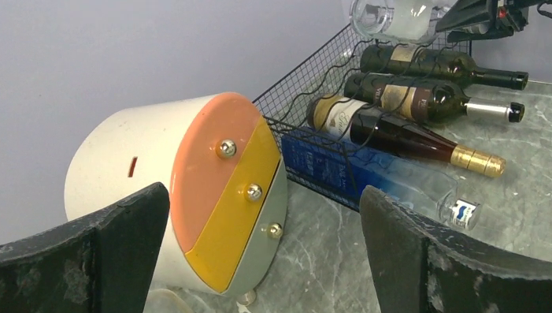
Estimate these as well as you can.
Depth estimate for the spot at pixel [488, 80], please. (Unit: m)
0.560 m.
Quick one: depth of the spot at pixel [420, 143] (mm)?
505 mm.
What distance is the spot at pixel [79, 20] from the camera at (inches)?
19.3 in.
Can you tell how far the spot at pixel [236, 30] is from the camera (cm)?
66.5 cm.
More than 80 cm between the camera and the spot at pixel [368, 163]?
No.
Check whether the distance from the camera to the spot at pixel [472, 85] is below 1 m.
Yes.
